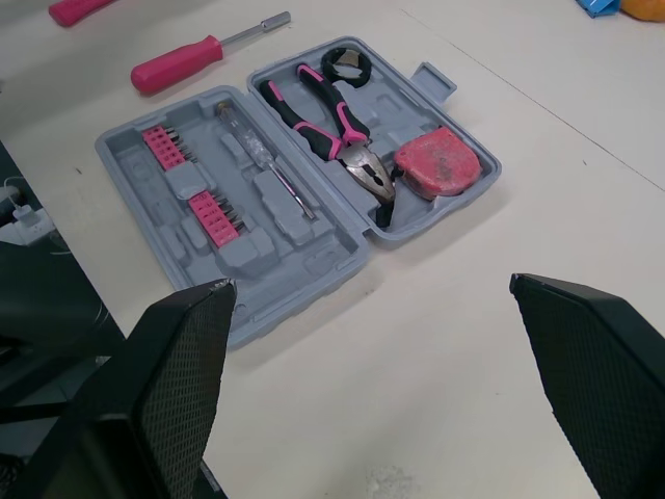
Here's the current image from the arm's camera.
The distance from the camera to the case near column 311, row 261 is 28.6 centimetres.
The z-distance from the camera to pixel column 453, row 210 is 32.6 centimetres.
Depth comparison of pixel column 453, row 341 and pixel column 575, row 107: the farther is pixel column 575, row 107.
From where the picture was taken, pixel column 517, row 66 is about 43.1 centimetres away.
The camera sees pixel column 272, row 105 at a depth of 34.8 centimetres.
From where the picture was taken, pixel column 282, row 392 is about 25.1 centimetres away.
